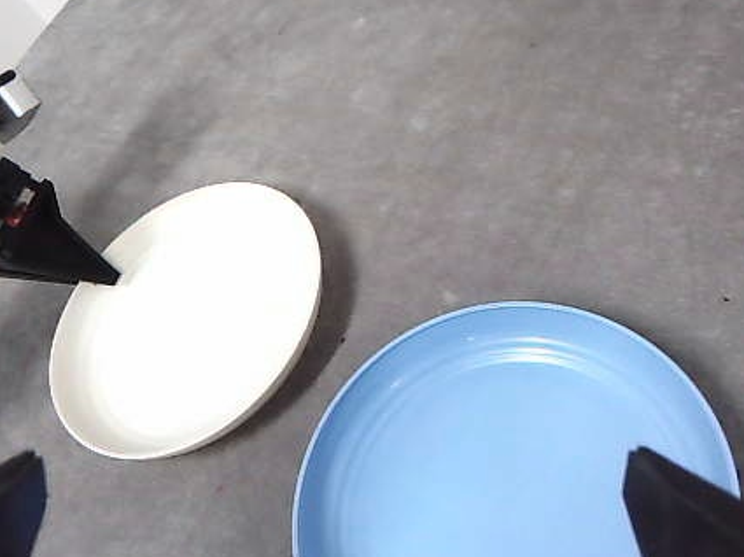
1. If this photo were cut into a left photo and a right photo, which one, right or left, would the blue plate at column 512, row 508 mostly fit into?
right
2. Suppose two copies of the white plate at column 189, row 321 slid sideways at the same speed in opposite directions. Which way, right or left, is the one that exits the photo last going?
right
